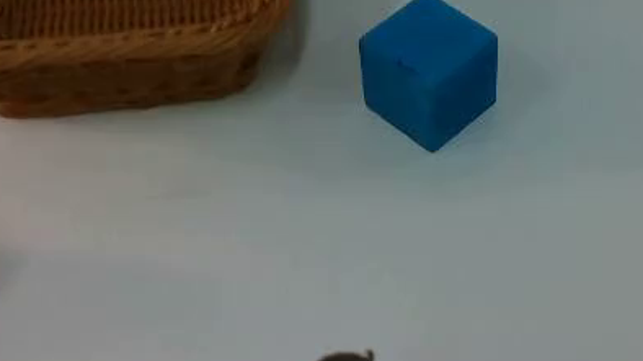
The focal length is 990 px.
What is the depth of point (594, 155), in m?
0.497
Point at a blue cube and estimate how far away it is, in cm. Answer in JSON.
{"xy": [428, 59], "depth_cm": 47.4}
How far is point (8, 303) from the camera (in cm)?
45.3
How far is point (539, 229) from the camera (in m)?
0.469
